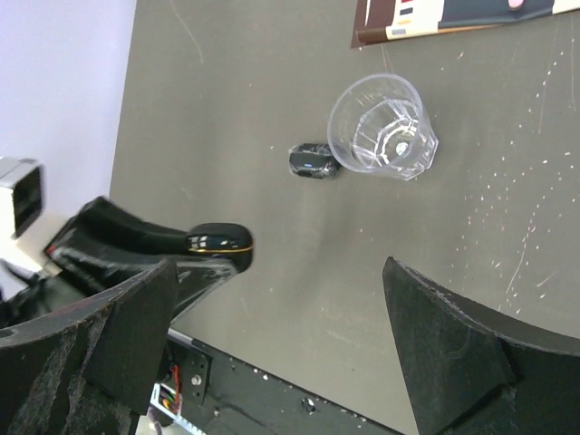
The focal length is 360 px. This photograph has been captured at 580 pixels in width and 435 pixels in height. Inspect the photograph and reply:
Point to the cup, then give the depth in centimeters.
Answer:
(381,127), 35.7 centimeters

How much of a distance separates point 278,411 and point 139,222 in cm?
28.6

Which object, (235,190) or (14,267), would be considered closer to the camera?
(14,267)

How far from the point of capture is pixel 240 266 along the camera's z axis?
0.279 m

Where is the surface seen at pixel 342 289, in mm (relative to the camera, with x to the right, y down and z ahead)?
(58, 77, 395)

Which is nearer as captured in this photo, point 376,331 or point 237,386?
point 376,331

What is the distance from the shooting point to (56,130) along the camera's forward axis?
0.662m

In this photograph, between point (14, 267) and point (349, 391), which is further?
point (349, 391)

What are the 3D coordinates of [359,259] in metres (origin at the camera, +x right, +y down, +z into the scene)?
(0.075, 0.042, 0.386)

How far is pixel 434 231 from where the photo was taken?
34.3 cm

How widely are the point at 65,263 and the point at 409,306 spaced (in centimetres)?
22.2

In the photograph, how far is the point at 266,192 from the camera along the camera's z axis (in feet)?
1.538

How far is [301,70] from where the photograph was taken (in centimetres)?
45.4

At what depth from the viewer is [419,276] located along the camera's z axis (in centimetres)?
12.1

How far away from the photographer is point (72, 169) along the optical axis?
691 mm

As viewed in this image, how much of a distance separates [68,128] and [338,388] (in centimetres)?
66.8

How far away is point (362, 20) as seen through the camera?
1.334 feet

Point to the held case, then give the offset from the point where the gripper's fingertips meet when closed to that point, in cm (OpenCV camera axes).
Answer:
[220,243], offset (-4.9, -0.3, 12.2)

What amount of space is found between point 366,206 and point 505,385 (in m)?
0.323
